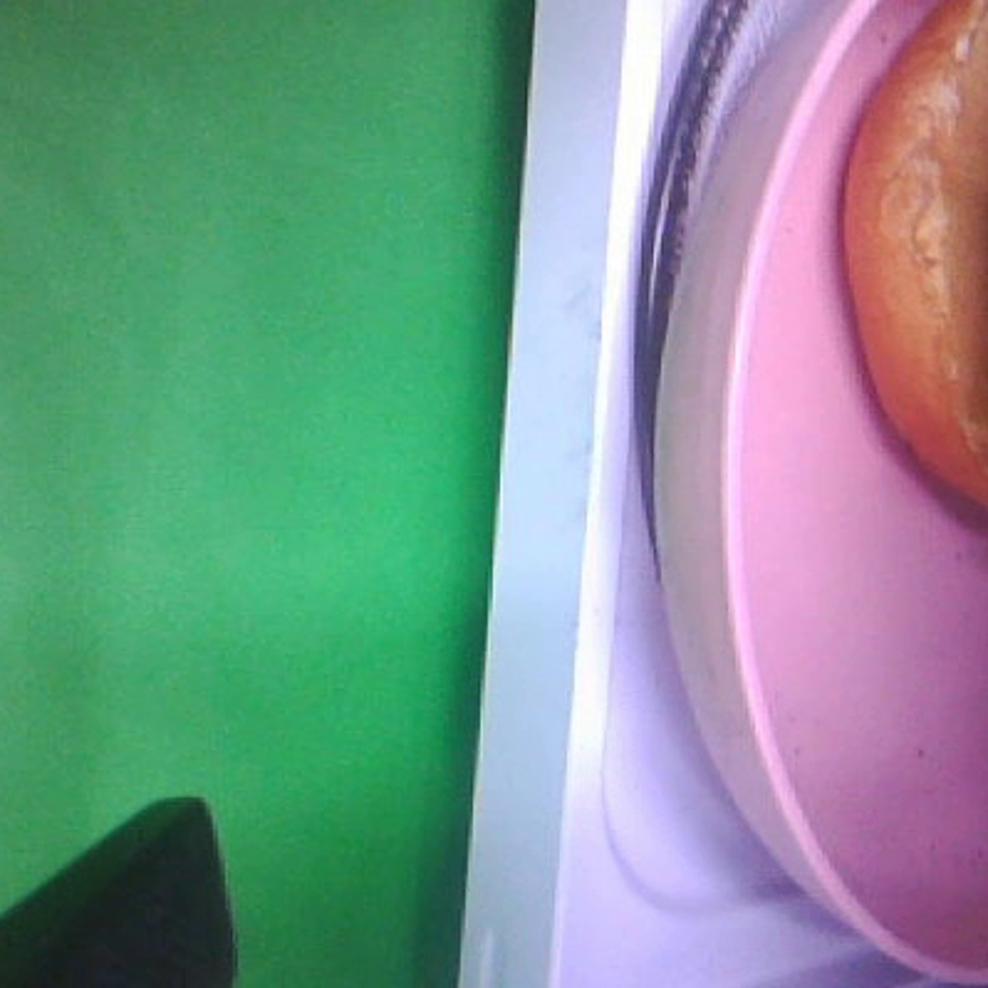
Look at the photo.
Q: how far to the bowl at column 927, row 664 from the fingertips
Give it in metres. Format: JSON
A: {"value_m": 0.159}
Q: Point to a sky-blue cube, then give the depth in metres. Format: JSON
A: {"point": null, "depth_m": null}
